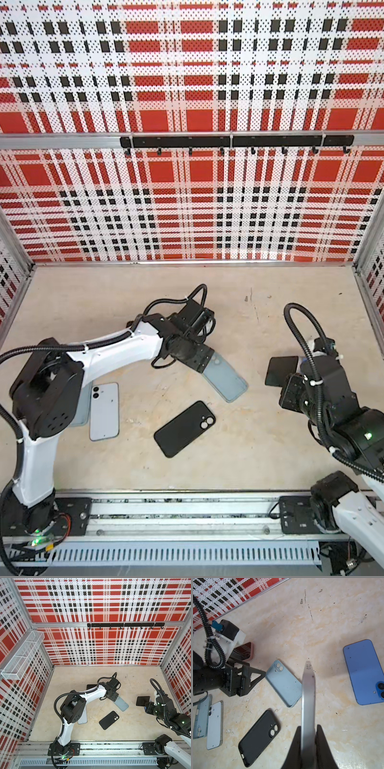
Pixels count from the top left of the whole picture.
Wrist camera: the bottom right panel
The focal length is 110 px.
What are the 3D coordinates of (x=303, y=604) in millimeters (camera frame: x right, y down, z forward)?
(57, -237, 390)

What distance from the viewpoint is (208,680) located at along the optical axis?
244 mm

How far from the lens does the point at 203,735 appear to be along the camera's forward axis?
0.475 m

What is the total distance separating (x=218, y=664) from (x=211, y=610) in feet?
2.081

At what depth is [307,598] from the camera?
38.7cm

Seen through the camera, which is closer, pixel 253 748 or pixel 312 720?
pixel 312 720

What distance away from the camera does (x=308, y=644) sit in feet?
1.108

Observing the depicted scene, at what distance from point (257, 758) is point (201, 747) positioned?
10.52 inches

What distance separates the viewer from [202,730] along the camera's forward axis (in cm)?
48.7

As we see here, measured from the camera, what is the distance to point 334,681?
269mm

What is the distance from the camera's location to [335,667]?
0.275 meters

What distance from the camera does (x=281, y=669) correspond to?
1.205ft

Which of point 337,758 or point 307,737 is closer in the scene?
point 307,737

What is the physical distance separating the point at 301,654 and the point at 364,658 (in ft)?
0.583

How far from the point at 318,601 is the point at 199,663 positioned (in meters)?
0.368

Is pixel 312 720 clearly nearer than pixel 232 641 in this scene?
Yes

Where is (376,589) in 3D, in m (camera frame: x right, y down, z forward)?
(0.250, -0.225, 0.265)
